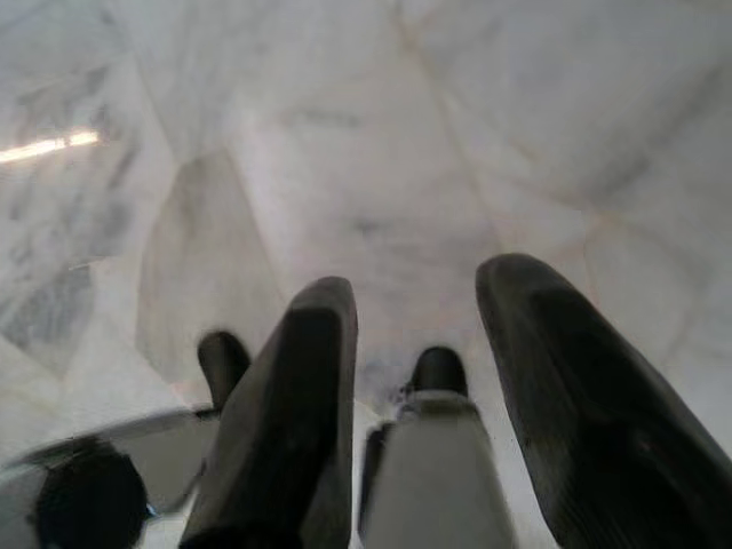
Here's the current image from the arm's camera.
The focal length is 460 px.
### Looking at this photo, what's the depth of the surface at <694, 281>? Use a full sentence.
Looking through the camera, the surface at <694, 281> is about 58.6 cm away.

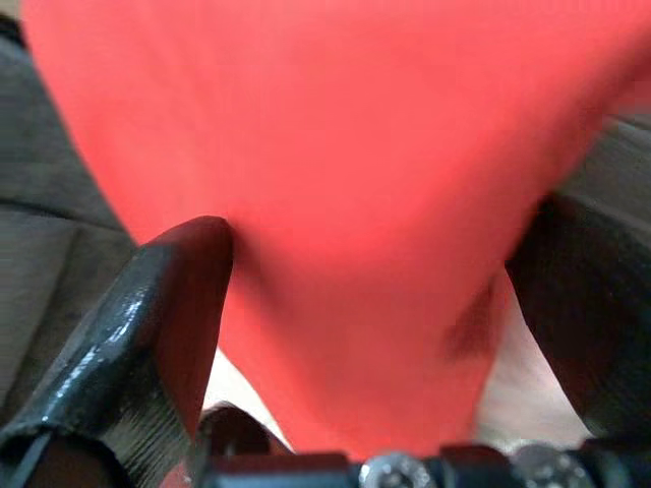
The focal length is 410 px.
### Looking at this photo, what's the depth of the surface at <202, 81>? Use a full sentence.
Looking through the camera, the surface at <202, 81> is about 8.9 cm away.

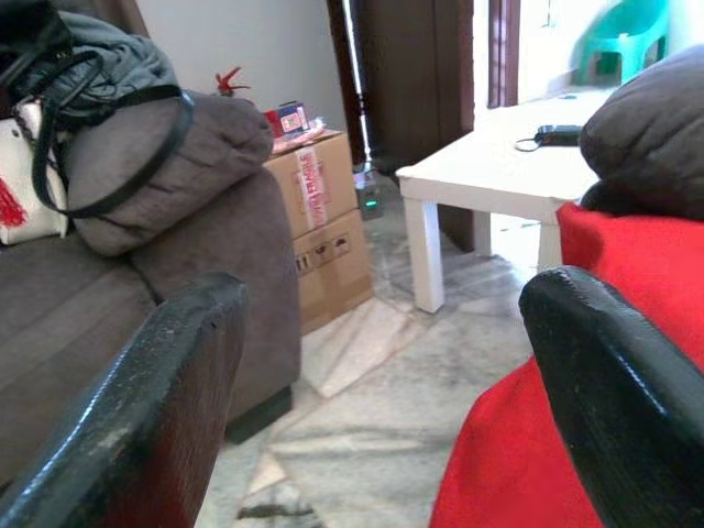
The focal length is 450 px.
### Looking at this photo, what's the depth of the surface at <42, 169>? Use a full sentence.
Looking through the camera, the surface at <42, 169> is about 58.2 cm away.

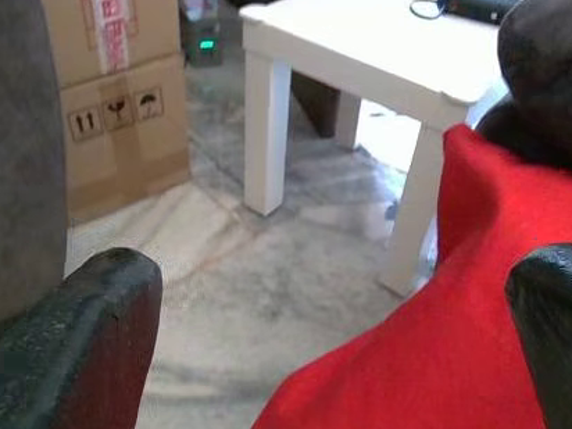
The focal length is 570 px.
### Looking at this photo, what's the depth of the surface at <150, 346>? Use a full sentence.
Looking through the camera, the surface at <150, 346> is about 9.9 cm away.

